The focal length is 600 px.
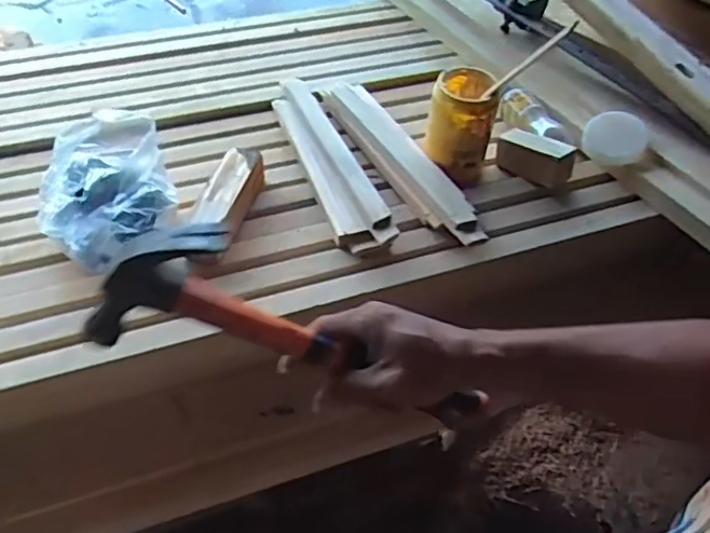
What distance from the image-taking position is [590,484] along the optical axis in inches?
59.97

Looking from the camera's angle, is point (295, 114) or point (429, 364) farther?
point (295, 114)

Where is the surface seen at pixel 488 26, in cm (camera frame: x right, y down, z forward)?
(23.5, -42.4, 105.8)

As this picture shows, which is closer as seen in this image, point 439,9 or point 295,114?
point 295,114

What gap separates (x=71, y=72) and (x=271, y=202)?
441 millimetres

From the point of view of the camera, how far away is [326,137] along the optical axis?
89.8 centimetres

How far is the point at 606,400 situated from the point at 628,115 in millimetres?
553

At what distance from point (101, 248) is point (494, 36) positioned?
2.463 ft

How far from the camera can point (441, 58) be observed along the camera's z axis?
1.086 metres

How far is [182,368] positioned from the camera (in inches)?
29.72

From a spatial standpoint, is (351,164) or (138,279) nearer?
(138,279)

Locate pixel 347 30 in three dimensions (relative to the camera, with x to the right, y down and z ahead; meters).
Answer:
(-0.013, -0.442, 1.124)

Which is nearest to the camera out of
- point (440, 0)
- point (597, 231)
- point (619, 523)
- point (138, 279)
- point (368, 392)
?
point (138, 279)

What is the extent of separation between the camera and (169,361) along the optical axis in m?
0.749

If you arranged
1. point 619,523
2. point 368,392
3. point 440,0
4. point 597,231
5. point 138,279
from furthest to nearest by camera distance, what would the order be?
1. point 619,523
2. point 440,0
3. point 597,231
4. point 368,392
5. point 138,279

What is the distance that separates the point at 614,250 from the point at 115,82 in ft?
2.742

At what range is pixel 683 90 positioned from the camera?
0.872 m

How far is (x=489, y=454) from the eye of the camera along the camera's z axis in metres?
1.529

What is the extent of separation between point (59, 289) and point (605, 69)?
85.2 cm

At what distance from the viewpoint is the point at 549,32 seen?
95.4 cm

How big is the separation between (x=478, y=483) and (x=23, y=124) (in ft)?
4.123

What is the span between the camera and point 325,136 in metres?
0.902

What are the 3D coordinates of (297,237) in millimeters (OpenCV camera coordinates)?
(-77, -38, 803)
